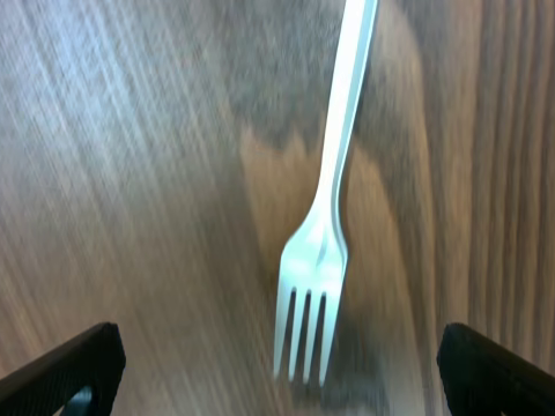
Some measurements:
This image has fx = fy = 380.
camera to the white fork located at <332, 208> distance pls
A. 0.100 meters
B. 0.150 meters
B
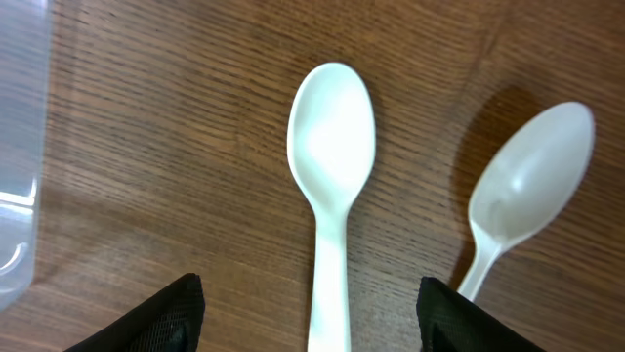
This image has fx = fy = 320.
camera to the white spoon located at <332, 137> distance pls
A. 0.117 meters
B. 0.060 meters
A
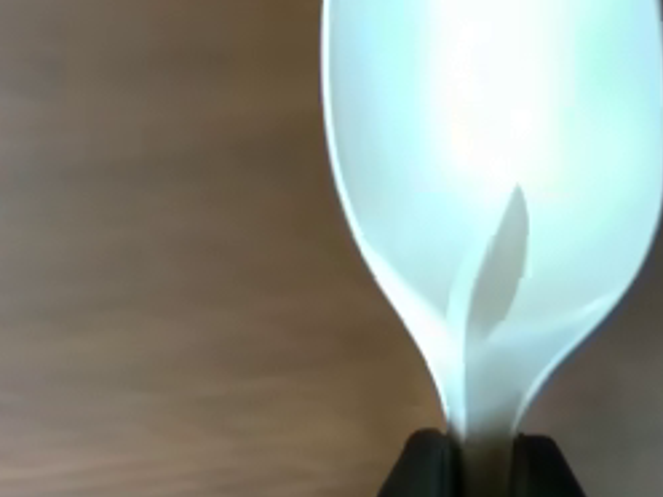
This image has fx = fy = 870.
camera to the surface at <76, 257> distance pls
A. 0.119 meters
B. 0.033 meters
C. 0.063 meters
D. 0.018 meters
A
